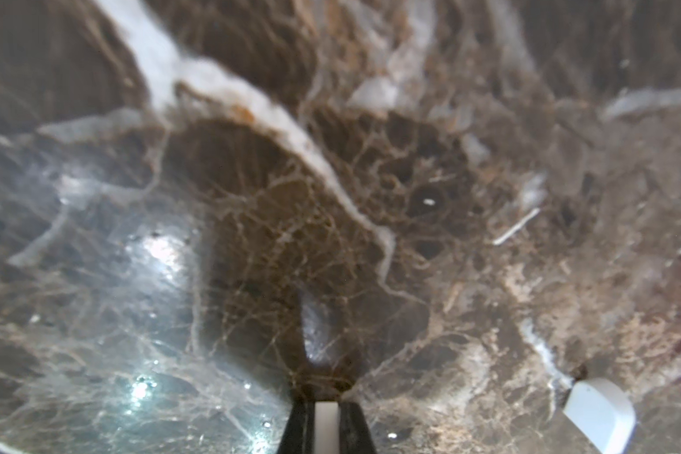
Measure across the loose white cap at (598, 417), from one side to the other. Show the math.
Real size ≈ 2.1 cm
Opposite edges: (582, 433), (625, 393)
Size in the image = sqrt((625 - 582)^2 + (433 - 393)^2) = 59 px
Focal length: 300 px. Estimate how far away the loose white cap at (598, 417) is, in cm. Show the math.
Distance = focal length * real size / size in the image = 300 * 2.1 / 59 = 10.7 cm
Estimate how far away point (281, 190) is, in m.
0.062
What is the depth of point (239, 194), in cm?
6.1
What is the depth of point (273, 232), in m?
0.066
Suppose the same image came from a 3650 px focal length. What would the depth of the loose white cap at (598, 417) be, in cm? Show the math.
Distance = focal length * real size / size in the image = 3650 * 2.1 / 59 = 129.9 cm
